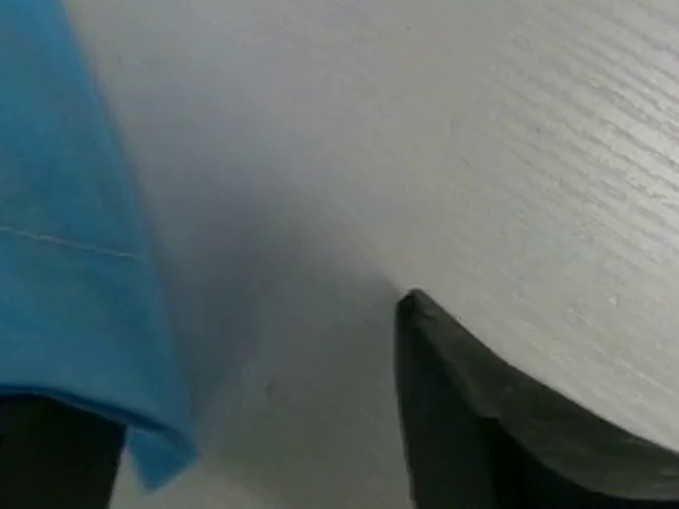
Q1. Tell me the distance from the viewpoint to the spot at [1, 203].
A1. Close to 16.0 centimeters.

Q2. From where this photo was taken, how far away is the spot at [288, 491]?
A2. Somewhere near 15.9 centimeters.

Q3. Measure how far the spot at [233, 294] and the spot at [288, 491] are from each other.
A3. 3.8 centimeters or so.

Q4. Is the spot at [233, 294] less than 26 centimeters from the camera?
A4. yes

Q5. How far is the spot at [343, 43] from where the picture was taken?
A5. I'd estimate 15.5 centimeters.

